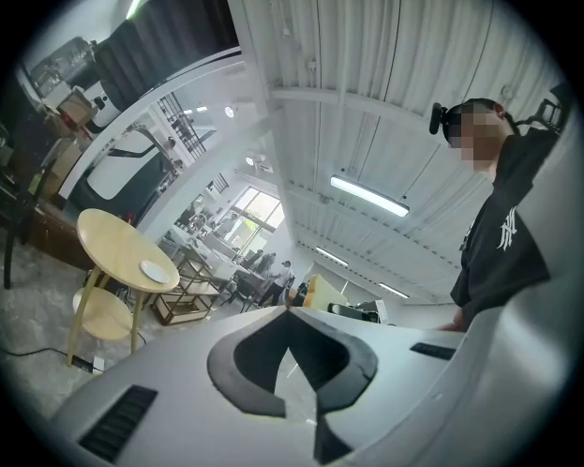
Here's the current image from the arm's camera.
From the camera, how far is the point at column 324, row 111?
138 cm
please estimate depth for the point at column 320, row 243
438 cm
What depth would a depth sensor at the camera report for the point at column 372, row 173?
176 cm
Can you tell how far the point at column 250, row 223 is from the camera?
466 cm
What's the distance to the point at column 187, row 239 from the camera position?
140 cm
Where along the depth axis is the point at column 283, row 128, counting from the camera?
185 cm
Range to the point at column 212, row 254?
138 cm
